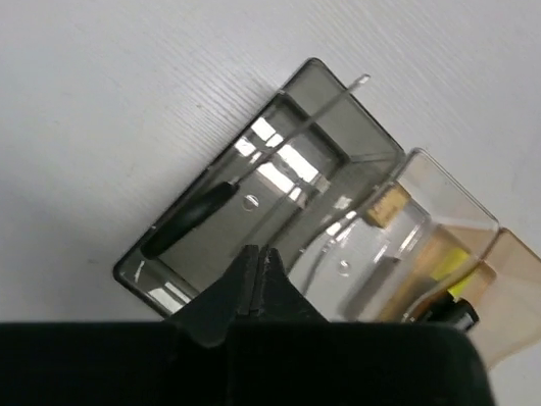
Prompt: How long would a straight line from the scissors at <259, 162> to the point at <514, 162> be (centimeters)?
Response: Best guess: 21.6 centimeters.

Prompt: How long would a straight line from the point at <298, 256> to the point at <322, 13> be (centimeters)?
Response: Best guess: 17.6 centimeters.

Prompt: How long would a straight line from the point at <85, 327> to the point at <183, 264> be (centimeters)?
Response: Best guess: 24.7 centimeters.

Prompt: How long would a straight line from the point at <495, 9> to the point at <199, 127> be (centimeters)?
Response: Best guess: 25.4 centimeters.

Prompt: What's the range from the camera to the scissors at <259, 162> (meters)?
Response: Looks like 0.284 meters.

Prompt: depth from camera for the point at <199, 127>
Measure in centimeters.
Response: It's 27.3 centimeters away.

